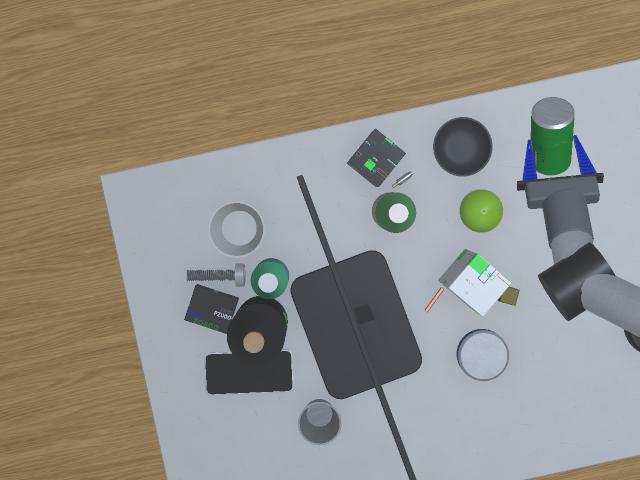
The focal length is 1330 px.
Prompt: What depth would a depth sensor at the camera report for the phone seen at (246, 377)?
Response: 224 centimeters

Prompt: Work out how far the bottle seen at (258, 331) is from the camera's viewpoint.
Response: 195 centimeters

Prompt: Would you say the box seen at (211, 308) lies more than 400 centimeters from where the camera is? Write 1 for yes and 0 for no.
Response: 0

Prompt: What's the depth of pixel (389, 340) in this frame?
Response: 224 centimeters

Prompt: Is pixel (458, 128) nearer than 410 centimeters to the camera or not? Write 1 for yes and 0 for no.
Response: 1

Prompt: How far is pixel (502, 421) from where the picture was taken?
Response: 225 centimeters

